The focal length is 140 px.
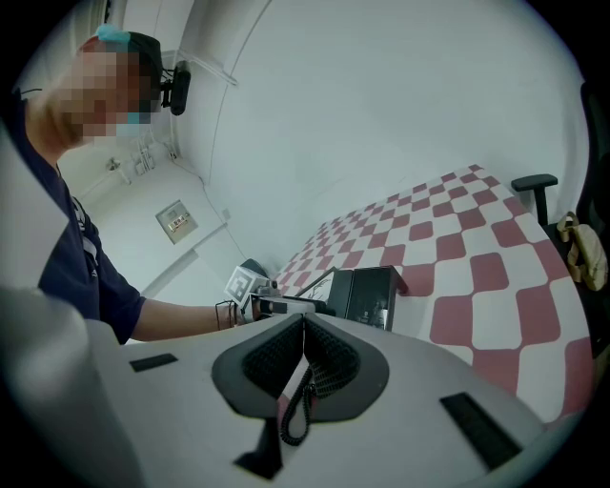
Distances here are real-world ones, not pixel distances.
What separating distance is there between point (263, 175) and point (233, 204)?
93.1 centimetres

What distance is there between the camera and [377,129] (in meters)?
0.518

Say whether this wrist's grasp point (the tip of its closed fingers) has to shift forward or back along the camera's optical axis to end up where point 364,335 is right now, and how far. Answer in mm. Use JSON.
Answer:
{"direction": "back", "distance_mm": 39}

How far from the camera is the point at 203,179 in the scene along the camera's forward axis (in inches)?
76.47

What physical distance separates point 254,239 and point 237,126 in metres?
1.535

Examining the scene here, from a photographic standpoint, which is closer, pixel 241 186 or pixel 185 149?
pixel 241 186

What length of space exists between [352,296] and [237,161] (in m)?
1.527

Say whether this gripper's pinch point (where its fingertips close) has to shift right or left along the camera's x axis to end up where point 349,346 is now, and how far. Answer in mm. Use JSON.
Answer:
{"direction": "right", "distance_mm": 30}

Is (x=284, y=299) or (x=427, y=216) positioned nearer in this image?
(x=284, y=299)

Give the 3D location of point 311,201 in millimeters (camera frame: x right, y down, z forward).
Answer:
(49, -310, 1042)

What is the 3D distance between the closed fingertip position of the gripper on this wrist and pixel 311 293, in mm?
344

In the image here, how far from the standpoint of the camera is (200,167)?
1.745 metres

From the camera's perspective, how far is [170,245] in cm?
166.4

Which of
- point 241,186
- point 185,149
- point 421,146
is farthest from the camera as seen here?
point 185,149

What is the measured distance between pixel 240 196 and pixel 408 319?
1822mm

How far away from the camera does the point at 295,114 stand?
2.203 ft

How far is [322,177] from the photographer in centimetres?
86.1

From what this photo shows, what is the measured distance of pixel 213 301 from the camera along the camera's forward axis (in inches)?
76.33

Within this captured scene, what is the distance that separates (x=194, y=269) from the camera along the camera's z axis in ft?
6.123

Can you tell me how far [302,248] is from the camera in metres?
0.926

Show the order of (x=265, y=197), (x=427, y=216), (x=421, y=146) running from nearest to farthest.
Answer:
(x=427, y=216)
(x=421, y=146)
(x=265, y=197)

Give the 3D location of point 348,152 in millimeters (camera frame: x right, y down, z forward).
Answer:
(231, -483, 670)

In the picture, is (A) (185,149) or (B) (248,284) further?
(A) (185,149)

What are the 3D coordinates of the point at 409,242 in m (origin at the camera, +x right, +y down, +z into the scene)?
(0.283, -0.002, 0.340)

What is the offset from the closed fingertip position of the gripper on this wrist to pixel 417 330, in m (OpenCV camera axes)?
(0.185, 0.083, 0.064)

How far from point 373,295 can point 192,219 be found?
255.9 cm

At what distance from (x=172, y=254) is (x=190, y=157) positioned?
1.557 metres
